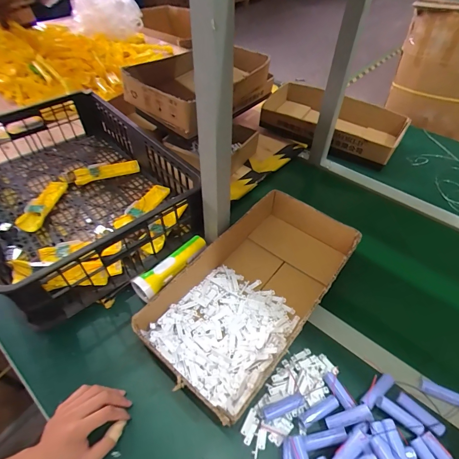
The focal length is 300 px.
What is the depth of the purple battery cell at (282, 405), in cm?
46.2
